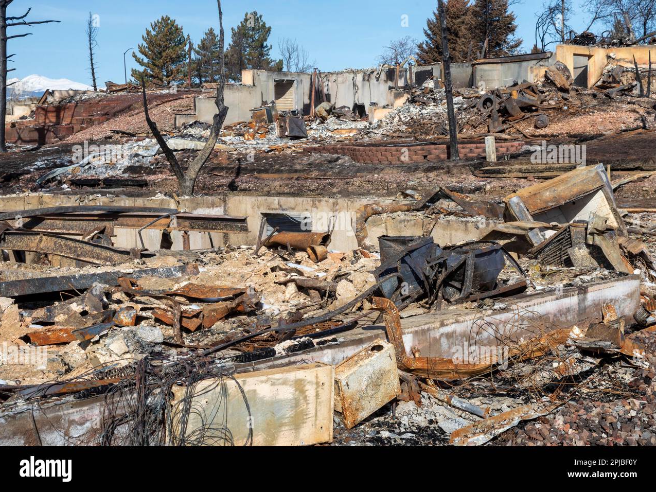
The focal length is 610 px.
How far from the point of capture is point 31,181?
17785mm

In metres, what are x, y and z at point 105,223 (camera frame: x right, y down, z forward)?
(-3.98, -0.41, 10.89)

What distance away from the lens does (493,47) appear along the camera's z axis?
34746 millimetres

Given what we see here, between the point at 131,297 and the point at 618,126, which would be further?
the point at 618,126

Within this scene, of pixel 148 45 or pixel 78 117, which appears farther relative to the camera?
pixel 148 45

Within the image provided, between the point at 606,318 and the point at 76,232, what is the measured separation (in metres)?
8.52

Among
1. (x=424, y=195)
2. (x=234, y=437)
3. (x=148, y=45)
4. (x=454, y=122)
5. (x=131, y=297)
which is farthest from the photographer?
(x=148, y=45)

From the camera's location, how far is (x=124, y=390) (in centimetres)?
425

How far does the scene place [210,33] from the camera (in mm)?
43628

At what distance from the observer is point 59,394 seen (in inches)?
171

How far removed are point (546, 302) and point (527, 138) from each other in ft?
39.9

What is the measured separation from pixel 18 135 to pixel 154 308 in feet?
74.7

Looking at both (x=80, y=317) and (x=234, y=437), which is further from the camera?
(x=80, y=317)

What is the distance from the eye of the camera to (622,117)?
58.9 ft

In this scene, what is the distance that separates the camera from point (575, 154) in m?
14.4

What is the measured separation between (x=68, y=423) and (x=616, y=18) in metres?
38.0

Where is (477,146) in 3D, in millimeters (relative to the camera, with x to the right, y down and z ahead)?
(3924, -2605, 15998)

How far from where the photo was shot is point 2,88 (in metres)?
23.0

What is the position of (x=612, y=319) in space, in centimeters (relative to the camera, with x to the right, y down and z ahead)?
(305, 79, 653)

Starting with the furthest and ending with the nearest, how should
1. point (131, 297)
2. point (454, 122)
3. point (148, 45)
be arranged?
1. point (148, 45)
2. point (454, 122)
3. point (131, 297)

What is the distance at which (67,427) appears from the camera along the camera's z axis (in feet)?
13.5

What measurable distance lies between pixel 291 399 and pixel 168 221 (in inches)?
283

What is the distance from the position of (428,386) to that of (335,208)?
5927 mm
